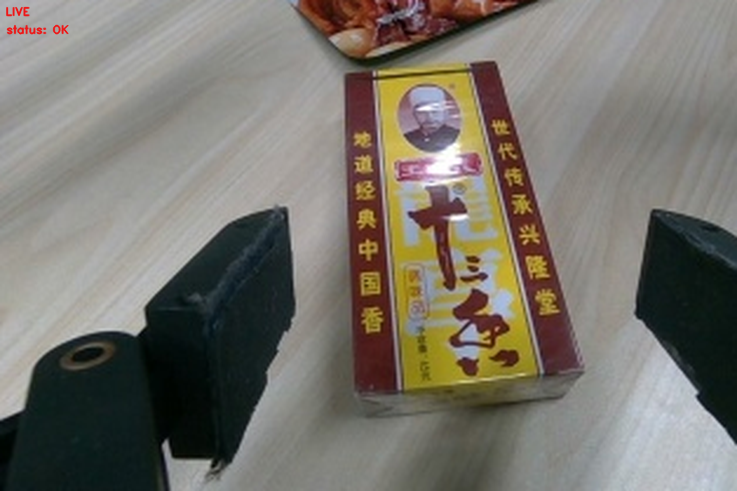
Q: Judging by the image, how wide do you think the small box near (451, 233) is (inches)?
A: 2.2 inches
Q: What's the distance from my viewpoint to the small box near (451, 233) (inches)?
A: 5.9 inches
